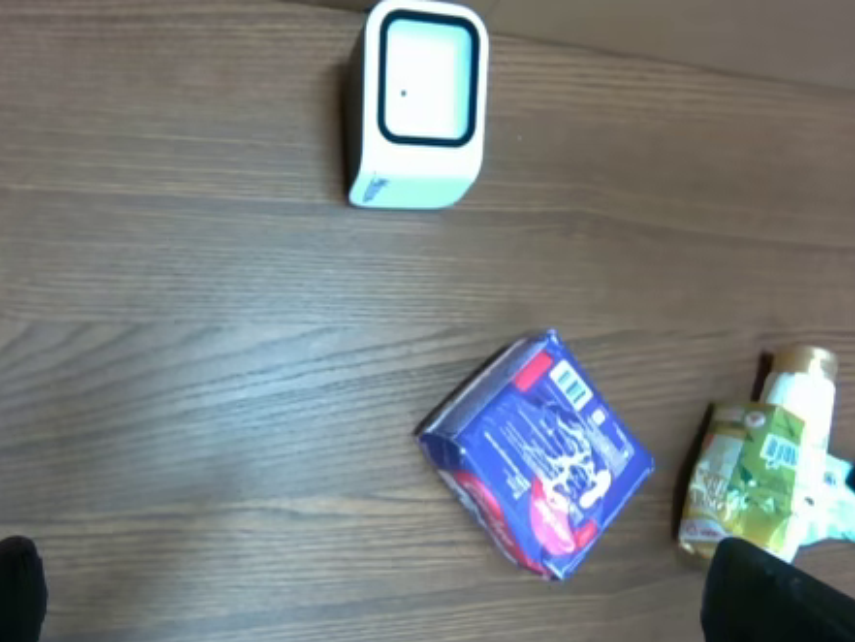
<question>Horizontal alignment with the small white scanner requires moving which way, left or right?</question>
<answer>right</answer>
<question>up or down in the picture so the gripper points at the small white scanner</question>
<answer>up</answer>
<question>How far should the end effector advance along its axis to be level with the small white scanner?</question>
<answer>15.0 inches</answer>
